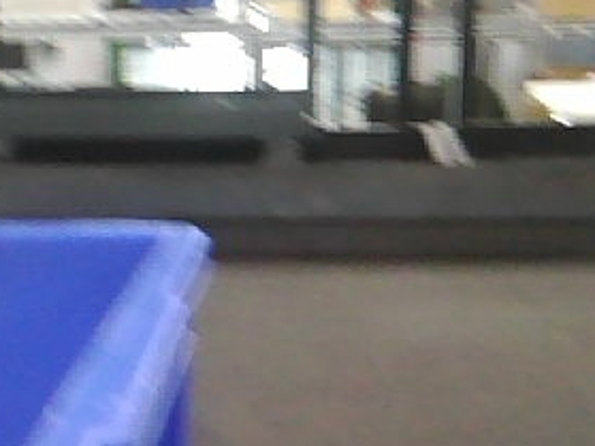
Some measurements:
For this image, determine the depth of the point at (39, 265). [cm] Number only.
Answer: 48.6
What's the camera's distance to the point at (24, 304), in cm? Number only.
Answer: 49.0
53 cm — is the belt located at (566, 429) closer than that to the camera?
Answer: Nope.
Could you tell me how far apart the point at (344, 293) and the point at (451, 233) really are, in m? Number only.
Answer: 0.170
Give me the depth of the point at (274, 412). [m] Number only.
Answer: 0.705
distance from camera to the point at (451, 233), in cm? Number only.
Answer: 107.6
